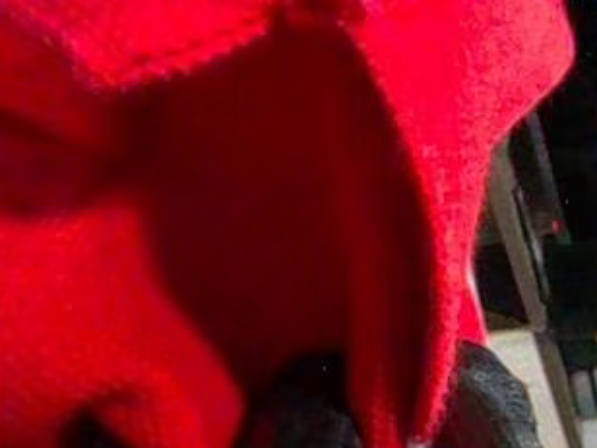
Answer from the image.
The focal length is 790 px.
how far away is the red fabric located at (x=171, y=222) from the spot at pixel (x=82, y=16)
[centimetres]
approx 3.1 centimetres

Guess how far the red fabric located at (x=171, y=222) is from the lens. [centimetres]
9.0 centimetres from the camera.

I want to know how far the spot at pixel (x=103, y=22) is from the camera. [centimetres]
6.3 centimetres.

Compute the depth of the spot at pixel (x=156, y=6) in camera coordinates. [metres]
Roughly 0.064 metres from the viewpoint.

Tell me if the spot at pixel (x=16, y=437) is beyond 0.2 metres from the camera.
nope

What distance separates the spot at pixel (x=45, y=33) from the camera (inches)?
Approximately 2.5 inches.

